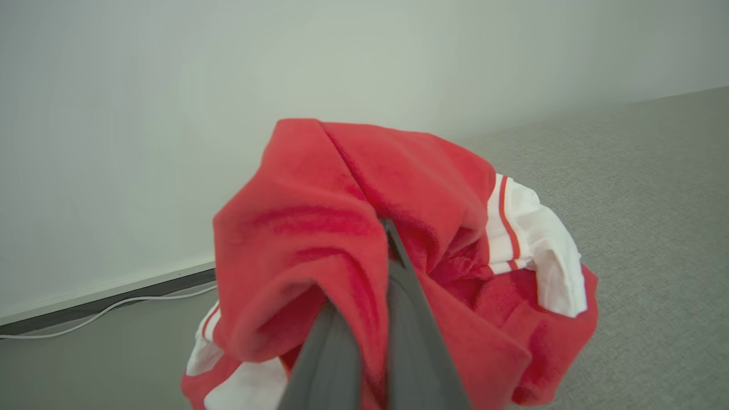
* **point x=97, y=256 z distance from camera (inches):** 18.3
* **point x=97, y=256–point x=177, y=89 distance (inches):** 13.4
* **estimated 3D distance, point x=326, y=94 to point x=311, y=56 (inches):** 2.3
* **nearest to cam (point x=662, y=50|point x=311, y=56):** point x=311, y=56
